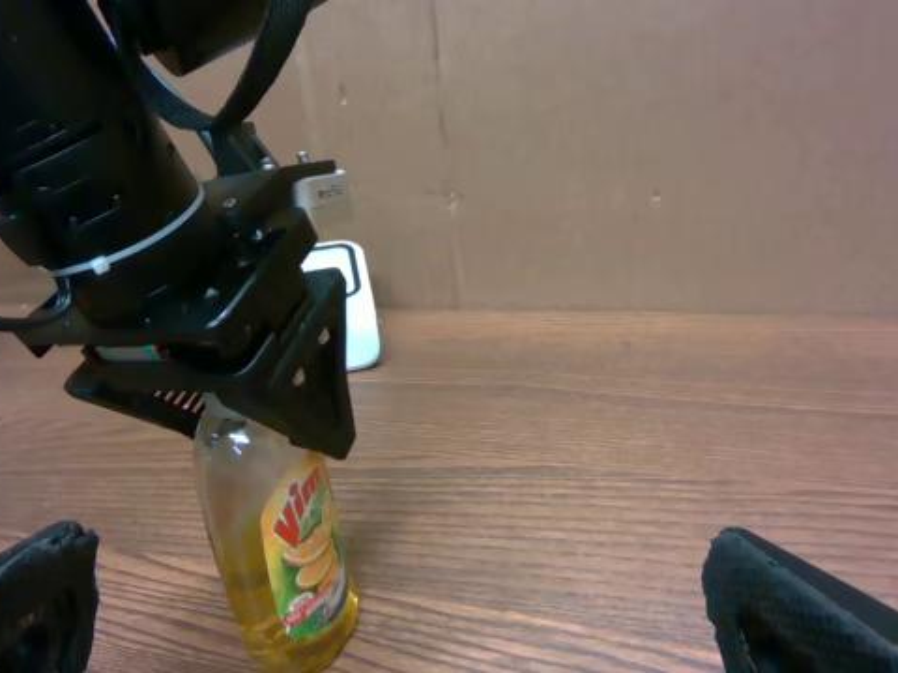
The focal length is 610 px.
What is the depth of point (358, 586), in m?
0.33
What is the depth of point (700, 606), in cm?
29.3
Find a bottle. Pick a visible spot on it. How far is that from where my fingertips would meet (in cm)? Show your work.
Where the fingertips would meet: at (414, 556), depth ≈ 9.5 cm
Bottle: at (264, 494), depth ≈ 23.9 cm
Forward = object depth - fingertip depth = 23.9 - 9.5 = 14.4 cm
Right of the fingertips ≈ -5.9 cm
Down from the fingertips ≈ 2.8 cm
Total distance = √(forward² + right² + down²) = √(14.4² + (-5.9)² + 2.8²) = 15.8 cm
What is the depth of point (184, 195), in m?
0.19
